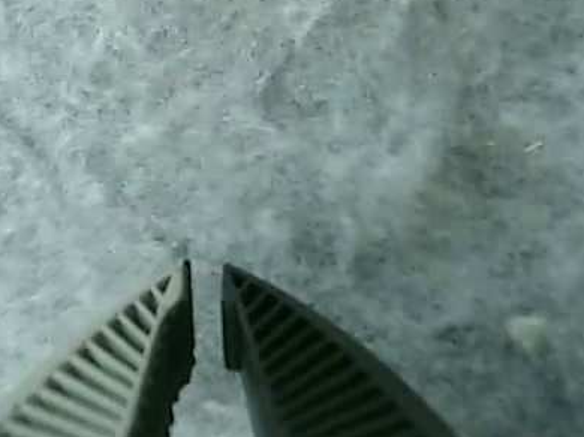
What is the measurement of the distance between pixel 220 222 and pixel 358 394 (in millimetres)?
68

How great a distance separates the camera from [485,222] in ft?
0.482

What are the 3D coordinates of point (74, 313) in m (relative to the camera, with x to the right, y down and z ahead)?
(-0.051, 0.022, 0.157)

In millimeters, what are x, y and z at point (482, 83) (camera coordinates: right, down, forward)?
(42, -30, 151)

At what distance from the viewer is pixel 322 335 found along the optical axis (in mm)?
112

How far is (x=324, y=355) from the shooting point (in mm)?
108

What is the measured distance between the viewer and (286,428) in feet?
0.309

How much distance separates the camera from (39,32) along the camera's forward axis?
170 mm

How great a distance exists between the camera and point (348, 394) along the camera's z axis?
0.325ft

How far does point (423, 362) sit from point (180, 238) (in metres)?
0.060

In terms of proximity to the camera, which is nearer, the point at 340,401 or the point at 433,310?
the point at 340,401

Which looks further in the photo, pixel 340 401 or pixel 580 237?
pixel 580 237

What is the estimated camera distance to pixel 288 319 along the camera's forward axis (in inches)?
4.58

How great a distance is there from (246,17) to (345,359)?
9.2 centimetres

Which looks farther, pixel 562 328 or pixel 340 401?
pixel 562 328

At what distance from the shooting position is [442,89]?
5.96 inches

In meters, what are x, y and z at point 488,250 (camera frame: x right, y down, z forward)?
(0.041, 0.007, 0.145)

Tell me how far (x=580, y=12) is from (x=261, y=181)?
0.258ft

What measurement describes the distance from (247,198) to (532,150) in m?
0.063

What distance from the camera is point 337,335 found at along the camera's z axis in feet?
0.367

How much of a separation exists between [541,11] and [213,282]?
0.309 feet
